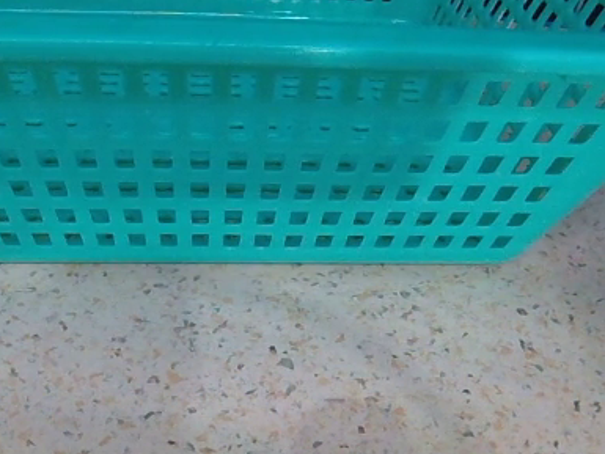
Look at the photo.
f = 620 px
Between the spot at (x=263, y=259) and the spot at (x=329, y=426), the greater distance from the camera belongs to the spot at (x=263, y=259).
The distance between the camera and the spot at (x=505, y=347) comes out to 216 millimetres.
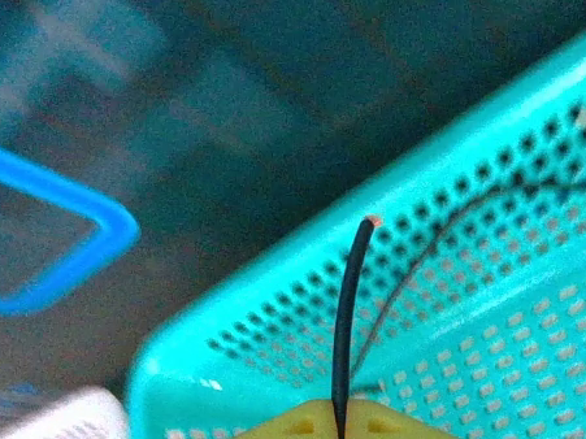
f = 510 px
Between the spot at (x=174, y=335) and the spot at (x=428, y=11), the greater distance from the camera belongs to the spot at (x=174, y=335).
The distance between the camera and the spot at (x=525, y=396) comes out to 244 millimetres.
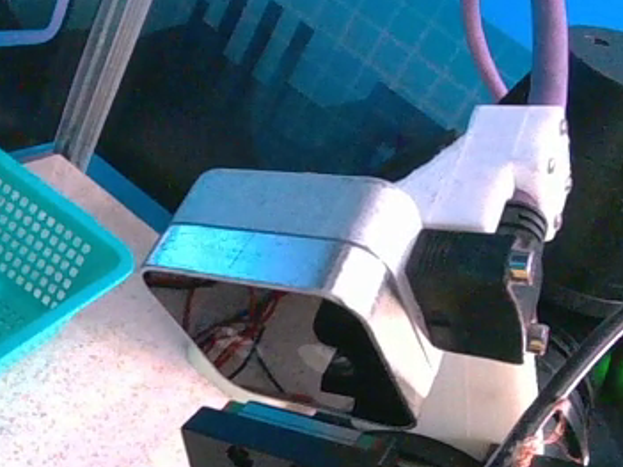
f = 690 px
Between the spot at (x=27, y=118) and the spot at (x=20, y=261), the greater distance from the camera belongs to the spot at (x=27, y=118).
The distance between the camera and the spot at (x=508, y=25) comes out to 668 millimetres.
